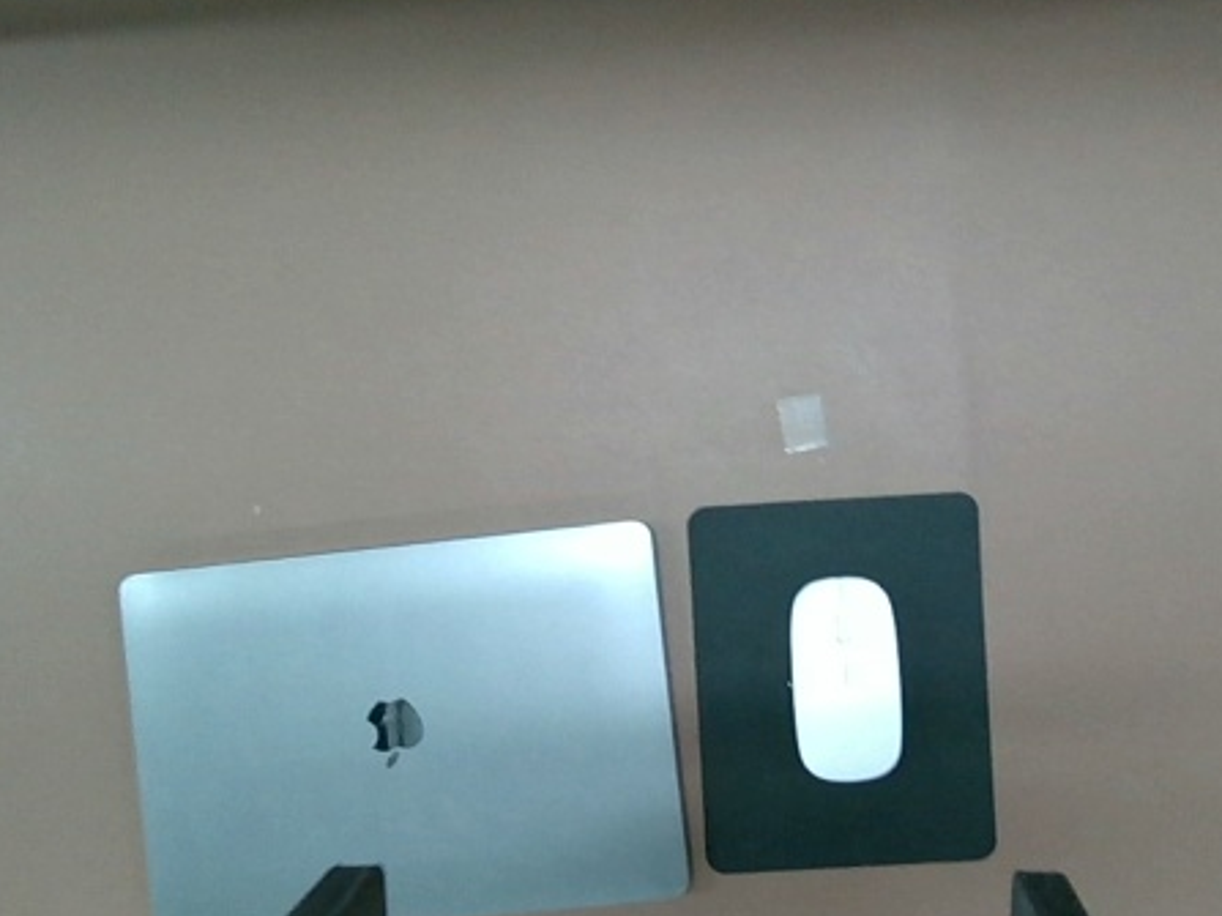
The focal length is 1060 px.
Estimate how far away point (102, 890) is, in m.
0.600
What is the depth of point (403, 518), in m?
0.597
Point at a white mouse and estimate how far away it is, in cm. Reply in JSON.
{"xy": [843, 619], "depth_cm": 59.3}
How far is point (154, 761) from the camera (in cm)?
59.0
